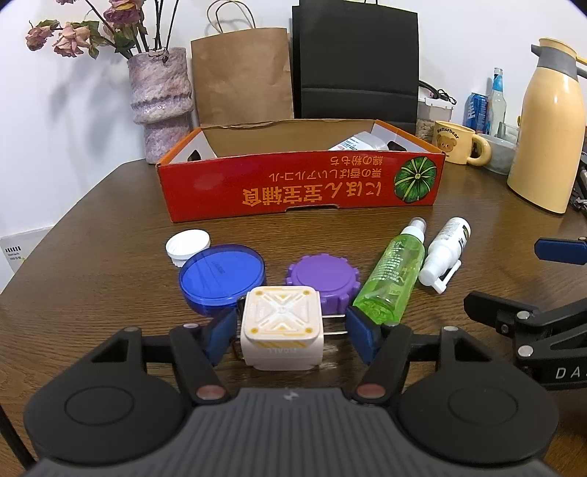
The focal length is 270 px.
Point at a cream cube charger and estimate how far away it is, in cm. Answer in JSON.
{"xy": [281, 327], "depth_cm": 13.0}
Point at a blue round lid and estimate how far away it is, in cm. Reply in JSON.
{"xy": [222, 275], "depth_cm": 19.6}
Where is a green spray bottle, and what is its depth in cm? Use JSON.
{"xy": [391, 272], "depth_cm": 16.9}
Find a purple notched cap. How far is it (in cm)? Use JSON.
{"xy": [323, 275], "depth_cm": 19.0}
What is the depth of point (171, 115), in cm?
44.8
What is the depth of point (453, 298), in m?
0.187
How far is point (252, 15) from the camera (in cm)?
44.2
